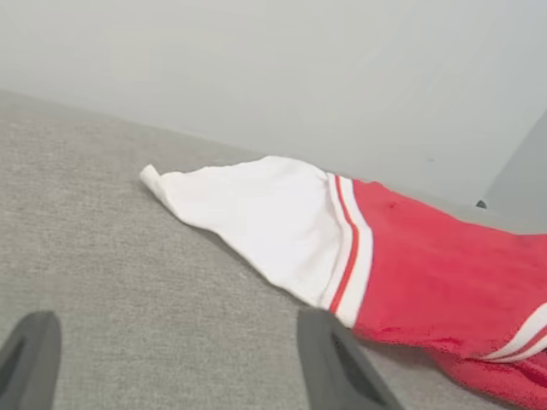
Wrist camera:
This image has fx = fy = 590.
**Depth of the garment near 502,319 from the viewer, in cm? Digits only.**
28.3

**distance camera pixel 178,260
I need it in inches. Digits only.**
11.1

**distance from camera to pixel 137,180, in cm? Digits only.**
33.3

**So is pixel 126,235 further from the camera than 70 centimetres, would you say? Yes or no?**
No.

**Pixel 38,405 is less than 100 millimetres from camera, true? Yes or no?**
Yes.

